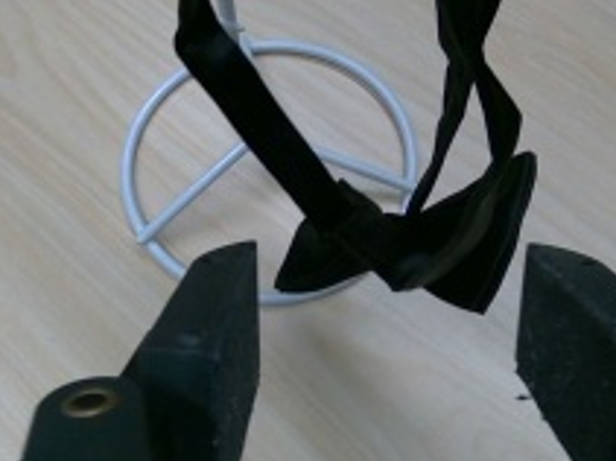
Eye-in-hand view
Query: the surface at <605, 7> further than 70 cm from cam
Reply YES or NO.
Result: NO
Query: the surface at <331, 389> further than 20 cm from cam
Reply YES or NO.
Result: YES
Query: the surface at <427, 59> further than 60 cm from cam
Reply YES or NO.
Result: NO
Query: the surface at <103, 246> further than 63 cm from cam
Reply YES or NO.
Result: NO
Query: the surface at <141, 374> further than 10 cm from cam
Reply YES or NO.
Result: NO
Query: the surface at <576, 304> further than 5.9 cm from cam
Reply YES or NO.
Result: YES
